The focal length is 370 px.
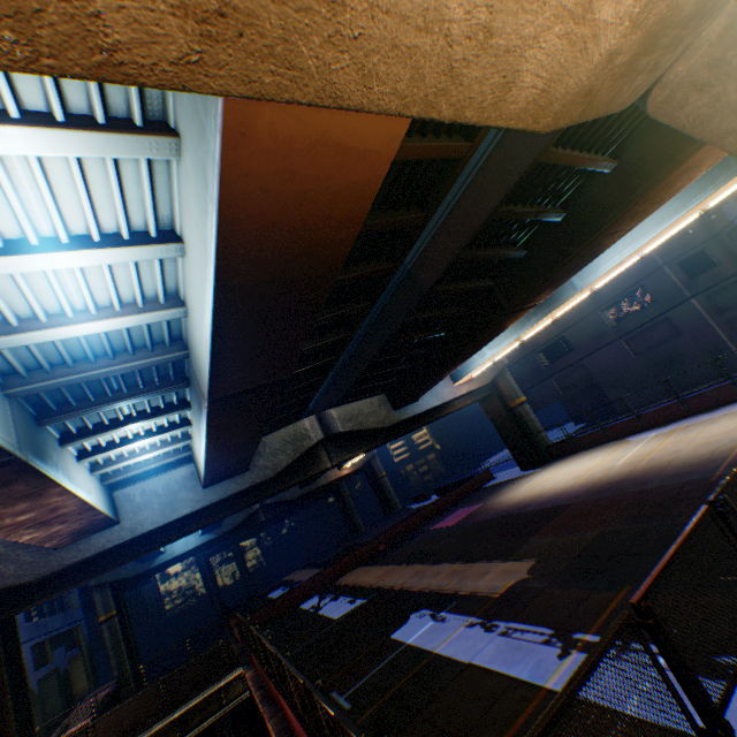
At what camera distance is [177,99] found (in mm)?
4098

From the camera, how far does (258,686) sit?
12.8 metres

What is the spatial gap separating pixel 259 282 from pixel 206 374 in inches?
118

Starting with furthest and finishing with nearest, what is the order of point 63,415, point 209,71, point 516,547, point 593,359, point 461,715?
point 593,359
point 516,547
point 63,415
point 461,715
point 209,71

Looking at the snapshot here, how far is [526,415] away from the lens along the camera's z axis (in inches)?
1093

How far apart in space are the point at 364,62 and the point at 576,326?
36.0m

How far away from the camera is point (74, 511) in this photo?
11273 mm

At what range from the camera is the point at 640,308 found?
94.8 feet

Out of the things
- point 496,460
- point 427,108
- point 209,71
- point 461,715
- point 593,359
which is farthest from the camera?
point 496,460

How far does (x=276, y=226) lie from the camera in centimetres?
464

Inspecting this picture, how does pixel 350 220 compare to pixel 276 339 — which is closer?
pixel 350 220

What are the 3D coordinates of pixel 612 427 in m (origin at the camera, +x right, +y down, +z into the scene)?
(14.87, 3.62, 22.50)

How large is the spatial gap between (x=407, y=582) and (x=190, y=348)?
44.7 ft

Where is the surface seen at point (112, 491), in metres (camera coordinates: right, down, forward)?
(-10.77, 5.15, 15.48)

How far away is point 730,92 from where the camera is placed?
6.26m

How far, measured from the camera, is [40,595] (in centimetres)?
1442

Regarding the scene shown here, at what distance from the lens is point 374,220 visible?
797 centimetres

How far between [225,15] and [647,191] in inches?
461

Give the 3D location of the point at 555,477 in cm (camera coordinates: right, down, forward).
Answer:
(1062, 618, 2092)

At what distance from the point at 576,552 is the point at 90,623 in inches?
2718

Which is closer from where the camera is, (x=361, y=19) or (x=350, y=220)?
(x=361, y=19)

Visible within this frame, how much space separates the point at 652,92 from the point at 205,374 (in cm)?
934
